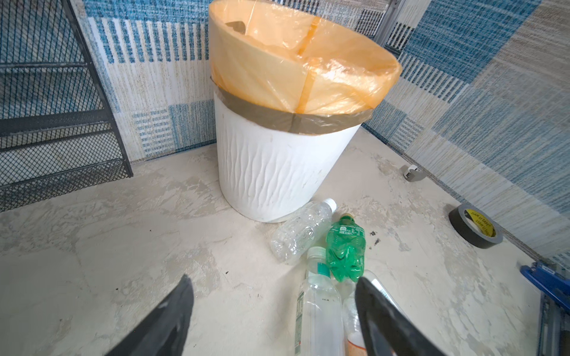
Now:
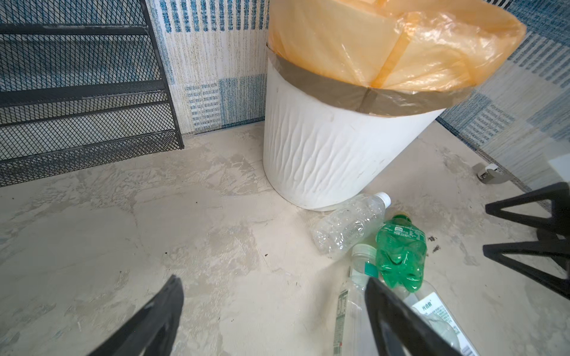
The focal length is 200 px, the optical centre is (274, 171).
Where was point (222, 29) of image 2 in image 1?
[168, 60]
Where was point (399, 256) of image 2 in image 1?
[342, 252]
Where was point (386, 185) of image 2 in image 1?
[334, 191]
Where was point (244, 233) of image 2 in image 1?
[203, 254]
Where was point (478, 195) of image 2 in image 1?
[406, 191]
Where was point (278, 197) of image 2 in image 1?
[236, 214]
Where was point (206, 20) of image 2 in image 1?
[151, 52]
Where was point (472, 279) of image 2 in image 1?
[406, 262]
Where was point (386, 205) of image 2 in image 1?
[332, 209]
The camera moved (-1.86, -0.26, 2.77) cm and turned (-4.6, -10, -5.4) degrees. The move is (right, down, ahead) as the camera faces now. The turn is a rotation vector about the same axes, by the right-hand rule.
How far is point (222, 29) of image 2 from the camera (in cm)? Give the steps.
In image 1: (168, 60)
Lens distortion: small, but non-square pixels can throw off triangulation
Estimated depth ~ 36.1 cm
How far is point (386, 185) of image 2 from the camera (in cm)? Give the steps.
In image 1: (334, 191)
Lens distortion: small
Without the rotation = (334, 191) rotated by (4.6, 10, 5.4) degrees = (372, 183)
Parallax in x = 372 - 386 = -14 px
Pixels from centre = 372 - 274 = 98 px
Depth = (focal length * move right - pixels from centre * move ahead) / parallax = (200 * (-1.86) - 98 * 2.77) / (-14) = (-372 - 271.46) / (-14) = -643.46 / (-14) = 46.0 cm
